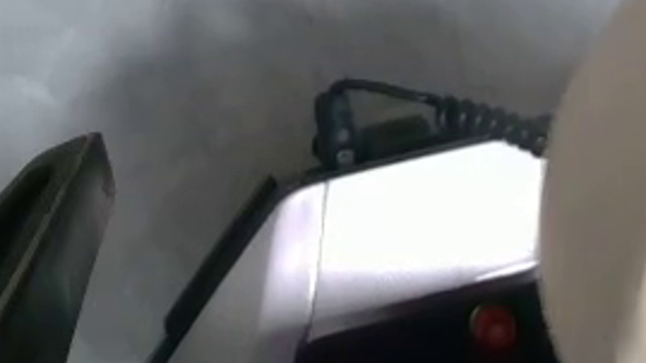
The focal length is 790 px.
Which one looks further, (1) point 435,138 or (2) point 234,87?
(2) point 234,87

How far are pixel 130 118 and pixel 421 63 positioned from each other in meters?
0.26

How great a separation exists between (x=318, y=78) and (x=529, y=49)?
0.20 metres

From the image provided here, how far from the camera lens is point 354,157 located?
486 millimetres

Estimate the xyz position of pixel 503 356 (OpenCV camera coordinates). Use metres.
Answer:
(0.117, 0.114, 0.501)

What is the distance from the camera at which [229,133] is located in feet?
2.25

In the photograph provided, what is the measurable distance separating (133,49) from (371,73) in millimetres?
203

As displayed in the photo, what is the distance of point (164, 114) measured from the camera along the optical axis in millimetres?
672

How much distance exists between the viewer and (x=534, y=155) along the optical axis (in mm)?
479

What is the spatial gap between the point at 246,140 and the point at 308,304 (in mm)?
246

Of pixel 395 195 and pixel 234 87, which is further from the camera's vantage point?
pixel 234 87

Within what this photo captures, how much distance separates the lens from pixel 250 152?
2.263 feet

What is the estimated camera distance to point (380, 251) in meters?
0.48

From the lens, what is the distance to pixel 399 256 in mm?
480

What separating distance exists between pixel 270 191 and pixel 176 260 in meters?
0.26

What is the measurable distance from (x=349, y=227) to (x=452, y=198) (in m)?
0.07

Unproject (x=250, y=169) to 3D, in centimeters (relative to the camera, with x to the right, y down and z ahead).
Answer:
(-6.3, -1.0, 69.5)

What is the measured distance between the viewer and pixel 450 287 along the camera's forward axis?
489 millimetres

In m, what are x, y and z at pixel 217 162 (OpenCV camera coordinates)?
(-0.092, -0.017, 0.688)

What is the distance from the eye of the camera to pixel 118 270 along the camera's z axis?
70.3 cm
